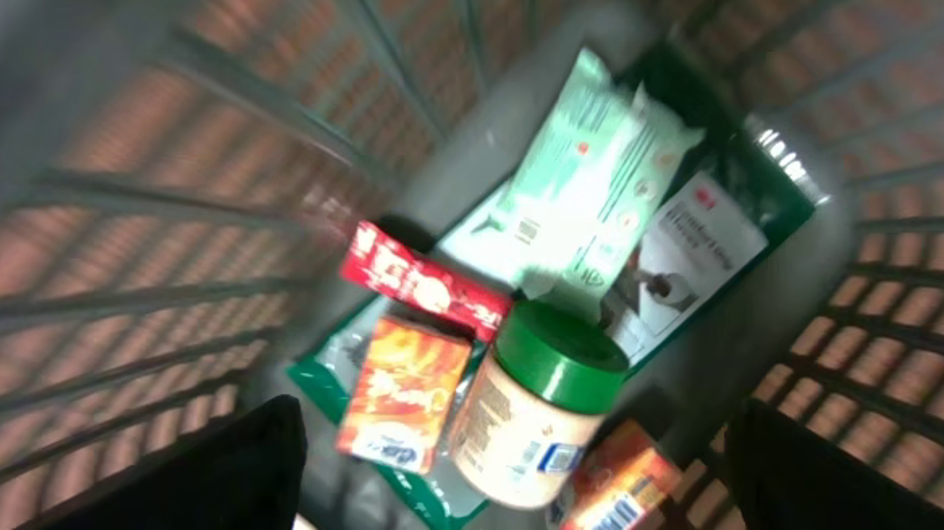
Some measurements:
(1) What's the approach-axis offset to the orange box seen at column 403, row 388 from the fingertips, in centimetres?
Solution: 13.9 centimetres
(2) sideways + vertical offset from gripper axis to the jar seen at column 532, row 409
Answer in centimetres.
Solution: 1.0 centimetres to the right and 10.1 centimetres down
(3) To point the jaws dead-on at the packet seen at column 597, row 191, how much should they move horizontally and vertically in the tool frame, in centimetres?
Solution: 4.8 centimetres to the right and 3.2 centimetres down
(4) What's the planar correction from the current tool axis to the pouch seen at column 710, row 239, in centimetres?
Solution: 11.9 centimetres to the right and 6.6 centimetres down
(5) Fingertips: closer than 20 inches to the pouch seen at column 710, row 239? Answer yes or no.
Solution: yes
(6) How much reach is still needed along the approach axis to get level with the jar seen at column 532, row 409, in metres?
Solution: 0.108 metres
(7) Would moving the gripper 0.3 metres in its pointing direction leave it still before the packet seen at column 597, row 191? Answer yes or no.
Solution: no
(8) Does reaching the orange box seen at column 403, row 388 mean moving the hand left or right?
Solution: left
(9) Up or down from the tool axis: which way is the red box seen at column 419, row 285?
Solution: down
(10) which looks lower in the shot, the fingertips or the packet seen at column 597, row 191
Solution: the fingertips
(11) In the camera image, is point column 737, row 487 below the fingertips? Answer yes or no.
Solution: yes
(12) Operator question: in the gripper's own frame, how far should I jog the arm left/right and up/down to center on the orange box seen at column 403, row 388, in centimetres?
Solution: 5.6 centimetres to the left and 11.7 centimetres down
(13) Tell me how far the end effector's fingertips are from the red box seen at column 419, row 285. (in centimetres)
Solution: 20.2 centimetres
